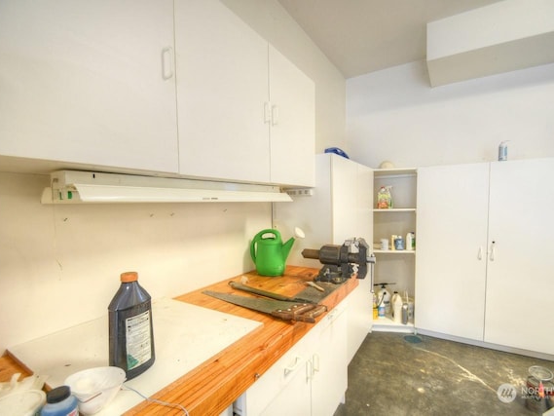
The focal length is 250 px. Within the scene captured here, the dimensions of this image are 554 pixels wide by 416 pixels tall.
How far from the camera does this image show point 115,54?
71 centimetres

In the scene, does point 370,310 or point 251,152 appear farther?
point 370,310

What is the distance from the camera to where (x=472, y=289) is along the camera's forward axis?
7.65 ft

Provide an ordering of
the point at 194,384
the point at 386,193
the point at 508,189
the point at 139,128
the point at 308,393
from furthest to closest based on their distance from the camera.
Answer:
the point at 386,193, the point at 508,189, the point at 308,393, the point at 139,128, the point at 194,384

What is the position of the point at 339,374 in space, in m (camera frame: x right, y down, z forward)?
(0.38, 1.02, 1.52)

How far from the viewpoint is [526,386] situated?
1.80 meters

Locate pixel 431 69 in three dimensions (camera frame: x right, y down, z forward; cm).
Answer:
(152, -136, 244)

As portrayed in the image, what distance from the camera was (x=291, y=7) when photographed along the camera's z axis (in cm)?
204

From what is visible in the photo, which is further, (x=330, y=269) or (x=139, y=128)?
(x=330, y=269)

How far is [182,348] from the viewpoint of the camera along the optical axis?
0.80 meters

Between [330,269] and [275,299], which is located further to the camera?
[330,269]

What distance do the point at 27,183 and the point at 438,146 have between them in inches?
132

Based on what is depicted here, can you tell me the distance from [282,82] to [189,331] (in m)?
1.31

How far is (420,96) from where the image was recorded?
2868 mm

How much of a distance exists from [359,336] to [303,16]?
2.85 meters

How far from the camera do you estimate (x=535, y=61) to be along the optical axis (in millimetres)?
2282

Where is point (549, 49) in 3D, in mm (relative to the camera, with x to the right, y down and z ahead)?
(2303, -1339, 2081)

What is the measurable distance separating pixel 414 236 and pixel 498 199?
32.3 inches

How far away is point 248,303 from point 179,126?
0.78m

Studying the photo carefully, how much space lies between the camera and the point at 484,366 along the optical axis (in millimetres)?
2074

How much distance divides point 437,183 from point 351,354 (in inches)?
70.0

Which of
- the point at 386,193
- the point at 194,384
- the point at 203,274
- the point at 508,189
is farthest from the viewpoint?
the point at 386,193

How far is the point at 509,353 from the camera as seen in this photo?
2.25 meters
